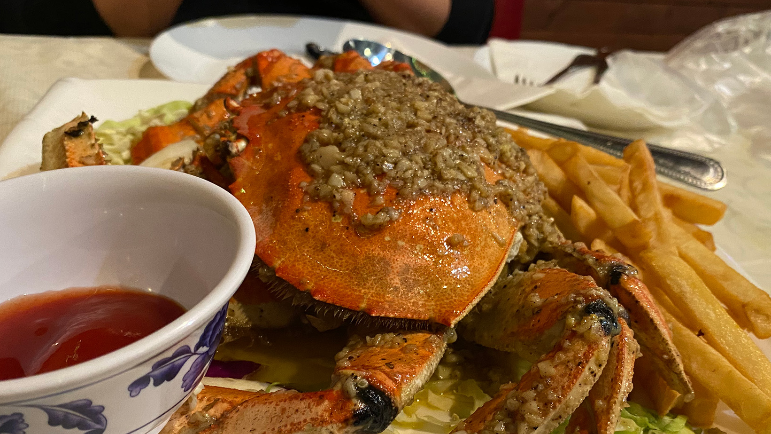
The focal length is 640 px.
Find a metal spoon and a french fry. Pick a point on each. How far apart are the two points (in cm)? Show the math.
Metal spoon: at (599, 141), depth ≈ 34.5 cm
French fry: at (716, 323), depth ≈ 22.3 cm
Difference in the image plane ≈ 9.3 cm
Depth difference = 34.5 - 22.3 = 12.2 cm
Distance = √(difference in the image plane² + depth difference²) = √(9.3² + 12.2²) = 15.3 cm
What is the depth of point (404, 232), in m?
0.20
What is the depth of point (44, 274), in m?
0.17
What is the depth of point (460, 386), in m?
0.22
